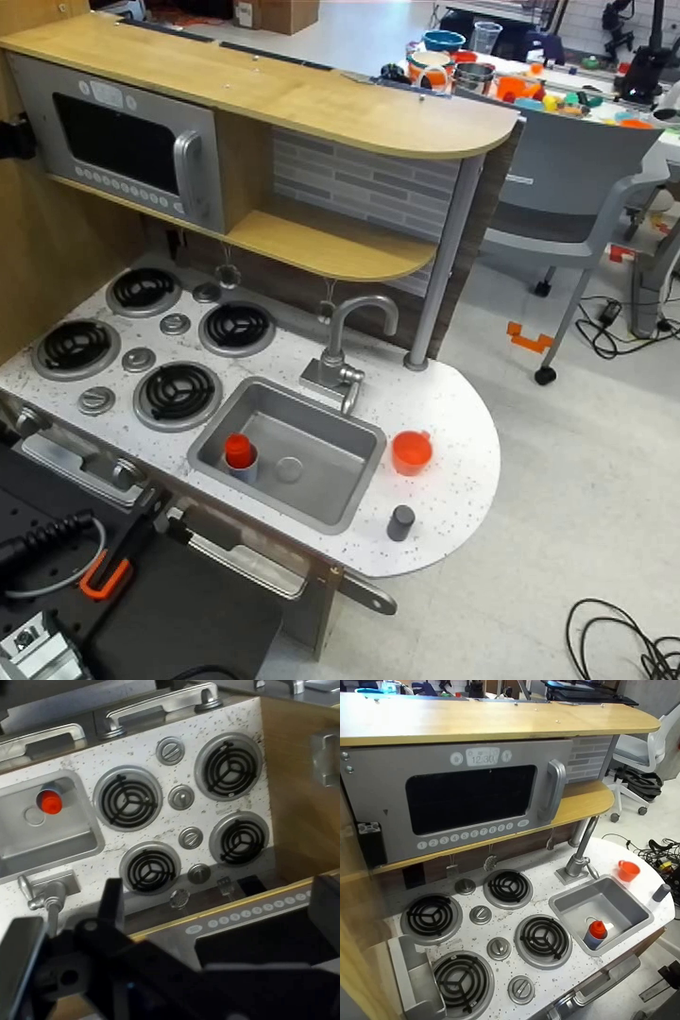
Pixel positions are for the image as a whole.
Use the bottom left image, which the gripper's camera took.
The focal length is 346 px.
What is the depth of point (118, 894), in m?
0.137
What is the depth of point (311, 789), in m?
0.549
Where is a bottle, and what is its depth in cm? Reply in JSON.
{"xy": [51, 802], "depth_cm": 60.8}
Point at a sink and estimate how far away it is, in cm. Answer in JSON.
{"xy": [9, 831], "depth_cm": 71.9}
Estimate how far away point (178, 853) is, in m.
0.731
